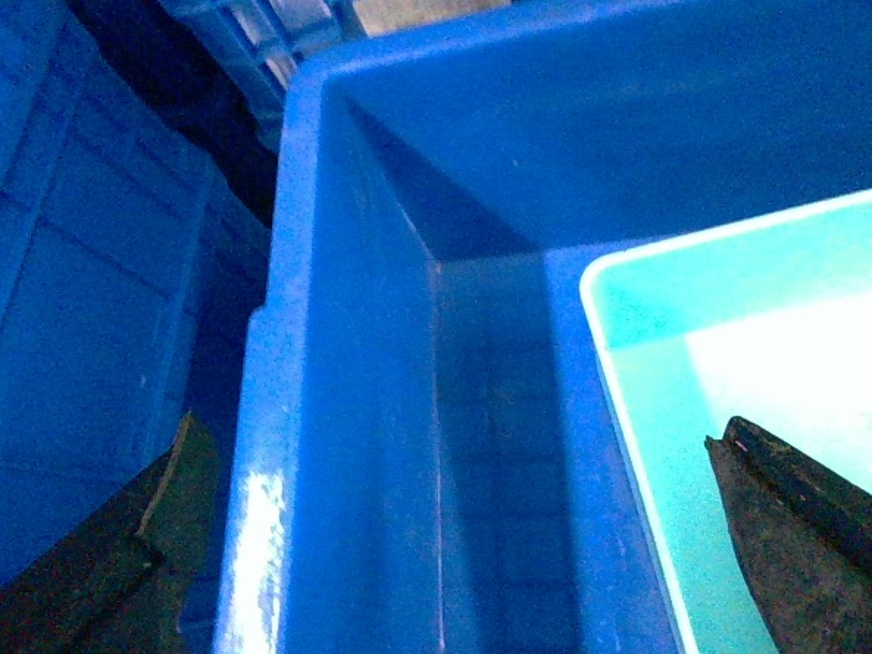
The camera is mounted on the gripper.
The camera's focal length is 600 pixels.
(1) Tell me which way, left or right, the TCP should go for the blue crate at pixel (265, 8).
Solution: left
(2) how far forward along the gripper's axis is the blue crate at pixel (265, 8) relative to the finger tips
Give it in metres.
Solution: 0.340
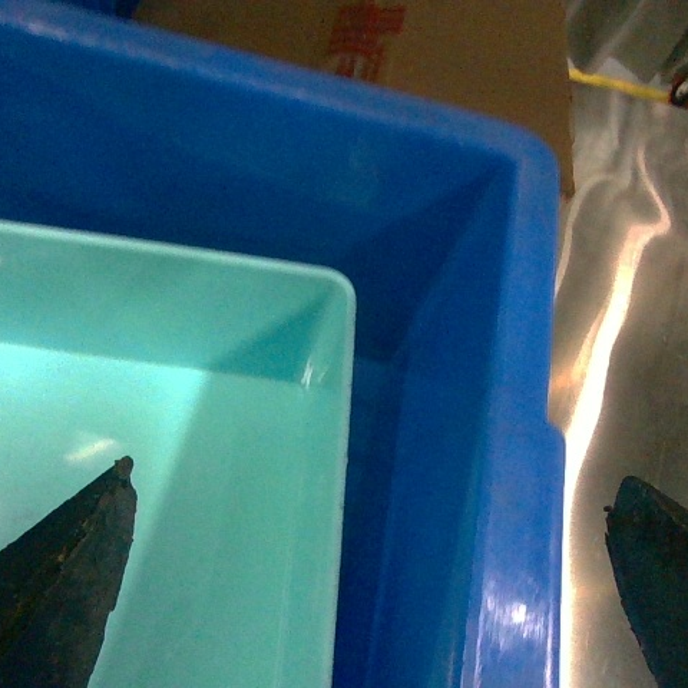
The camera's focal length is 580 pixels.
(3) Tell me which way, left or right, the TCP should go for the blue crate at pixel (462, 486).
Solution: right
(4) how far forward along the gripper's axis is the blue crate at pixel (462, 486) relative to the finger tips
Give it in metres.
Solution: 0.045
